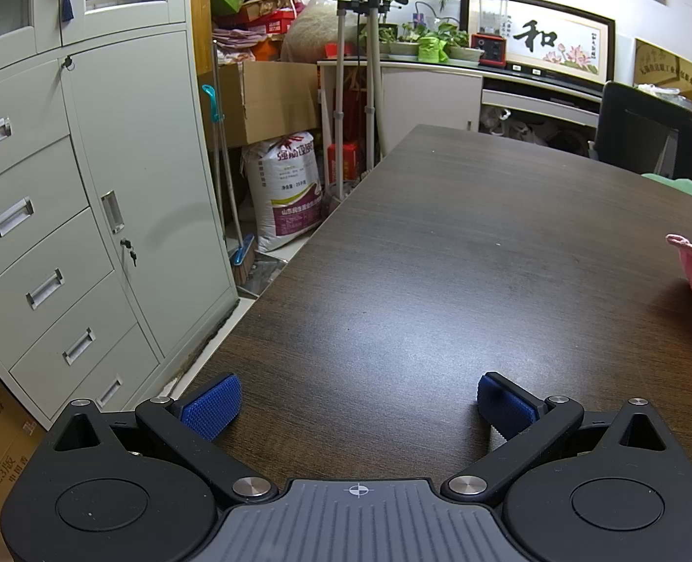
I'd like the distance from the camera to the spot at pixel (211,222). about 1.104m
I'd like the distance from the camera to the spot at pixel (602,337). about 0.171m
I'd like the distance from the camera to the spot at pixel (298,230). about 1.598m
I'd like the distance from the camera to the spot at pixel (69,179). about 0.601m
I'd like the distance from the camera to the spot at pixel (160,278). about 0.941m
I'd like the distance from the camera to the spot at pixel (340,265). about 0.232m
